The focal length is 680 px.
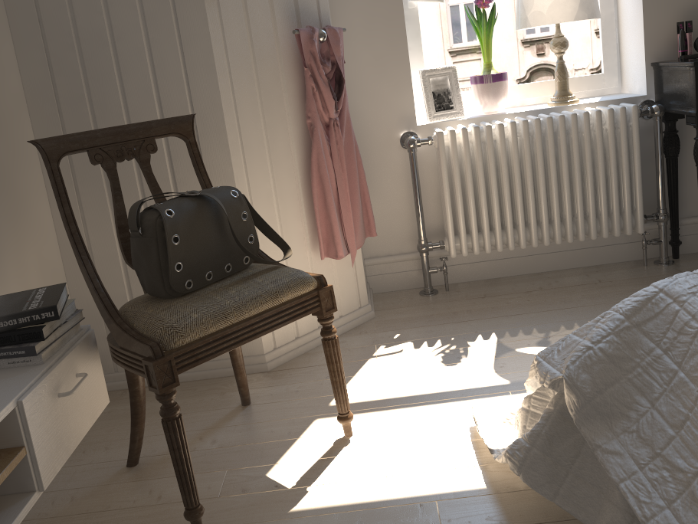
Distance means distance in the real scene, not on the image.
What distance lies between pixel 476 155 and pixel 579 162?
0.41 meters

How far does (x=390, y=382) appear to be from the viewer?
2.13 m

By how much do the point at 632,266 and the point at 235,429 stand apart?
5.87ft

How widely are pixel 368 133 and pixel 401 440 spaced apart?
1375mm

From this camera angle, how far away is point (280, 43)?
7.30ft

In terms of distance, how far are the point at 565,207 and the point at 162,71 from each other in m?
1.62

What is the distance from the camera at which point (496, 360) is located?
2.17 meters

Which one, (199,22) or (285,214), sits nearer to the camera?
(199,22)

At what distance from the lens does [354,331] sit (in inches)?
101

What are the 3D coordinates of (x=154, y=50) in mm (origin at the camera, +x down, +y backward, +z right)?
(-656, -2053, -603)

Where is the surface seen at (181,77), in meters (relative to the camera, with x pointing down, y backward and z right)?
(-0.58, -2.08, -0.52)

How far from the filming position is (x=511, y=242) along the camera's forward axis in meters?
2.72

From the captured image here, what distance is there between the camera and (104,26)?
6.67 feet

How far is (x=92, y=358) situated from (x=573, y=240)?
1.89m

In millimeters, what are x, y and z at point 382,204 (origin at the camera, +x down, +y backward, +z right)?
(-245, -2843, 142)

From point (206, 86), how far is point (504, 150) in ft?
3.89

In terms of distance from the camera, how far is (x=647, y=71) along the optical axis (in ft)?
8.80

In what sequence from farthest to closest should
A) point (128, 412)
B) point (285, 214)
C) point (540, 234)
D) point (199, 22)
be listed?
point (540, 234)
point (285, 214)
point (128, 412)
point (199, 22)

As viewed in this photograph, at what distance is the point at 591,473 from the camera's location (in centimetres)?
131

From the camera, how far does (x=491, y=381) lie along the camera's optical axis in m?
2.05

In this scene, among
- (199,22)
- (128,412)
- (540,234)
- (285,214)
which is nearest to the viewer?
(199,22)

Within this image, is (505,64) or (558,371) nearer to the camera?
(558,371)

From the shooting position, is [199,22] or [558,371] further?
[199,22]
